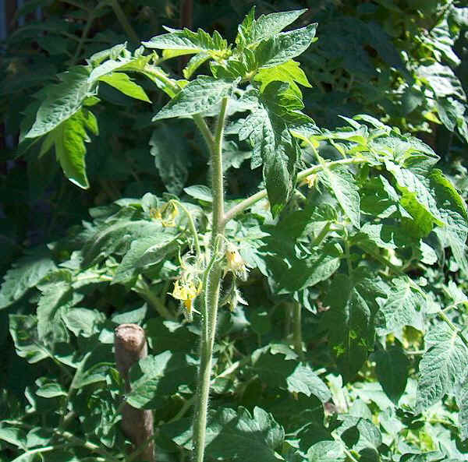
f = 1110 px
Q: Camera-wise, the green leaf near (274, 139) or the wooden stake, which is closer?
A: green leaf
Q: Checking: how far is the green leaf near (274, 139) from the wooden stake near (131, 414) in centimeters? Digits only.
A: 29.5
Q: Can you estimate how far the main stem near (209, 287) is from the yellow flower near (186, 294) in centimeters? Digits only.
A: 5.2
